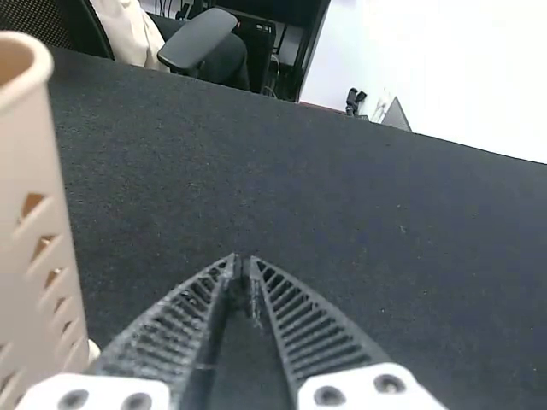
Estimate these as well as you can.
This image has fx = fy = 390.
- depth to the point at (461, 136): 115 centimeters
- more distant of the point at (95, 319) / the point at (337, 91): the point at (337, 91)
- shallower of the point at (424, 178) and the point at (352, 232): the point at (352, 232)
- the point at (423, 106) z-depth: 133 centimeters
